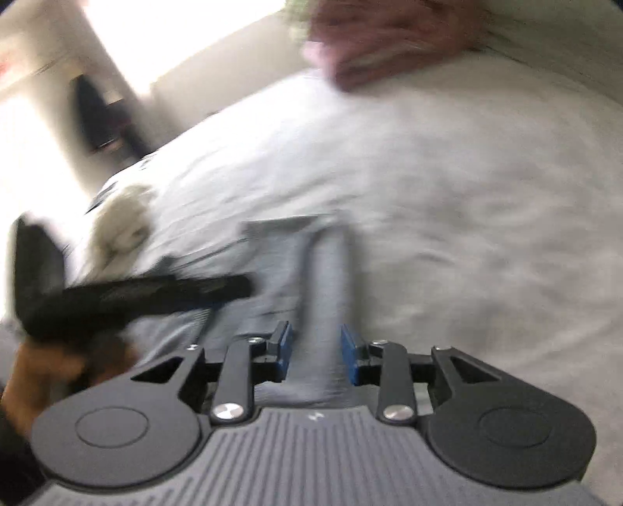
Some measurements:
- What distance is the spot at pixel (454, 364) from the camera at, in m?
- Roughly 0.080 m.
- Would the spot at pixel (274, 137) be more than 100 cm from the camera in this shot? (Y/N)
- N.
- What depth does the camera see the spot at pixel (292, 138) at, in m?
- Roughly 0.560 m.
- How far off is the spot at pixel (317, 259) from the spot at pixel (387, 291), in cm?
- Roughly 8.0 cm.
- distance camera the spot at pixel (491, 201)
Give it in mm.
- Roughly 248 mm.
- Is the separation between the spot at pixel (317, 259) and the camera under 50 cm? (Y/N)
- Y.
